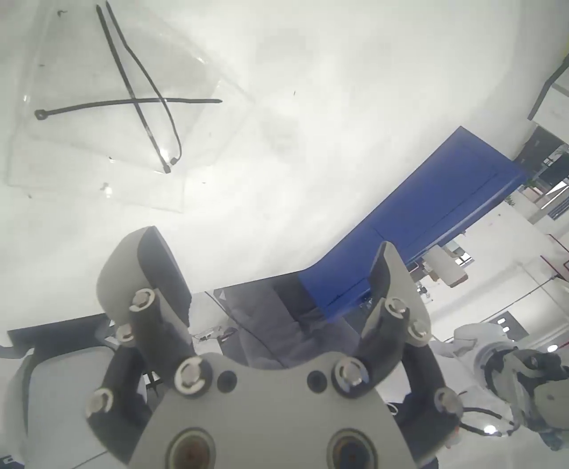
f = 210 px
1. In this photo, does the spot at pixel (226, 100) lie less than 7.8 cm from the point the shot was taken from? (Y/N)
N
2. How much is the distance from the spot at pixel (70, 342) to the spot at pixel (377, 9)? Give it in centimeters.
69.1 cm
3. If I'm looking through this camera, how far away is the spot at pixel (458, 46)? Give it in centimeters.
22.4 cm
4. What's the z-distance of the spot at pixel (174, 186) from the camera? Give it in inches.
7.3 in
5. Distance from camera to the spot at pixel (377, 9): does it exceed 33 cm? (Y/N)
N
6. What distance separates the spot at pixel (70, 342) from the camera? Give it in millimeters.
407 mm
